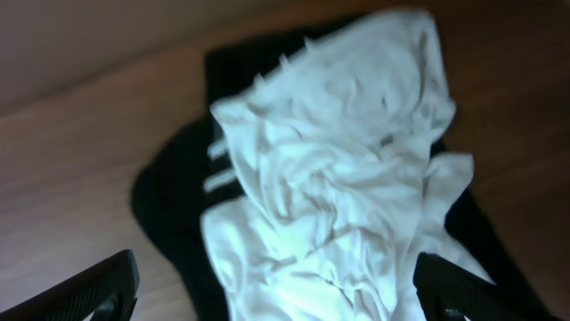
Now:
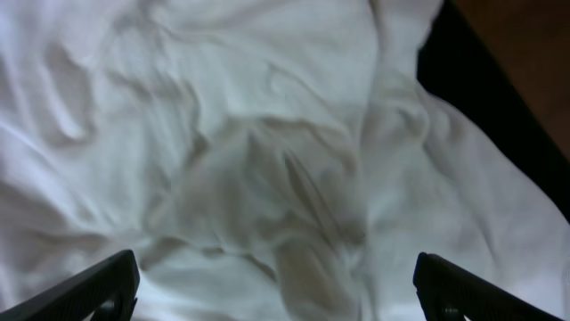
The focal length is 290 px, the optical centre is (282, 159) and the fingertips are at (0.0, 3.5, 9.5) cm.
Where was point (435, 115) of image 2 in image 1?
[451, 249]
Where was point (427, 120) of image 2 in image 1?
[446, 250]
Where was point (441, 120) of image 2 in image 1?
[455, 252]
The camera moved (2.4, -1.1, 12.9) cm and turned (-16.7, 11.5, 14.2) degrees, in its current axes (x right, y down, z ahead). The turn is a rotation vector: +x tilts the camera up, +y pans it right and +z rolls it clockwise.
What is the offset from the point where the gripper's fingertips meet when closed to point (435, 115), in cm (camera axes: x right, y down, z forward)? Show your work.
Match in image 1: (451, 249)
Lens distortion: small
Without the rotation = (451, 249) rotated by (16.7, -11.5, -14.2) degrees = (382, 126)
Disparity in x = 382 - 435 = -53 px
Pixels from centre = 382 - 282 = 100 px
Depth = (focal length × move right - pixels from centre × move ahead) / disparity = (290 × 2.4 - 100 × 12.9) / (-53) = (696 - 1290) / (-53) = -594 / (-53) = 11.2 cm
Right of the camera = (x - centre x) × depth / focal length = (435 - 282) × 11.2 / 290 = 5.9 cm
Down from the camera = (y - centre y) × depth / focal length = (115 - 159) × 11.2 / 290 = -1.7 cm
From the fingertips = (right, down, depth) - fingertips = (5.9, -1.7, 11.2) - (0.0, 3.5, 9.5) = (5.9, -5.2, 1.7) cm
If I closed now, would that point be between the fingertips? no
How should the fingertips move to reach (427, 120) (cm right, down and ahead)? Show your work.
Match in image 1: (446, 250)
Lens distortion: small
Without the rotation = (446, 250) rotated by (16.7, -11.5, -14.2) degrees = (378, 128)
Disparity in x = 378 - 427 = -49 px
Pixels from centre = 378 - 282 = 96 px
Depth = (focal length × move right - pixels from centre × move ahead) / disparity = (290 × 2.4 - 96 × 12.9) / (-49) = (696 - 1238.4) / (-49) = -542.4 / (-49) = 11.1 cm
Right of the camera = (x - centre x) × depth / focal length = (427 - 282) × 11.1 / 290 = 5.5 cm
Down from the camera = (y - centre y) × depth / focal length = (120 - 159) × 11.1 / 290 = -1.5 cm
From the fingertips = (right, down, depth) - fingertips = (5.5, -1.5, 11.1) - (0.0, 3.5, 9.5) = (5.5, -5.0, 1.6) cm
If I closed now, would that point be between the fingertips? no
